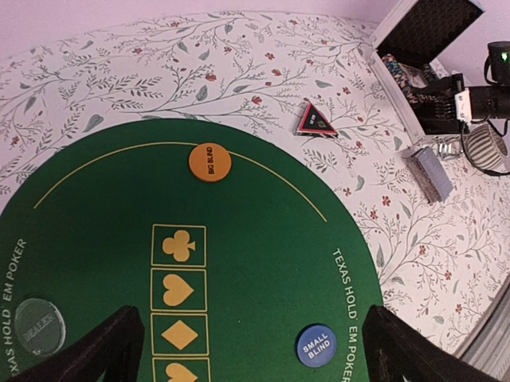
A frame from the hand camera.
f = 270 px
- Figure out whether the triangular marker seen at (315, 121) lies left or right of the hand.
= right
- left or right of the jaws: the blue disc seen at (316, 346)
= right
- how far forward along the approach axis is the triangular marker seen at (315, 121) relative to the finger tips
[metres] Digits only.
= 0.306
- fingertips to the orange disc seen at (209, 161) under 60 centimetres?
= Yes.
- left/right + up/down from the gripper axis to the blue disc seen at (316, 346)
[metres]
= right: 0.068, then down: 0.175
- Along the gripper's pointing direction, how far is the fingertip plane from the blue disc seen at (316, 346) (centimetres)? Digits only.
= 9.2
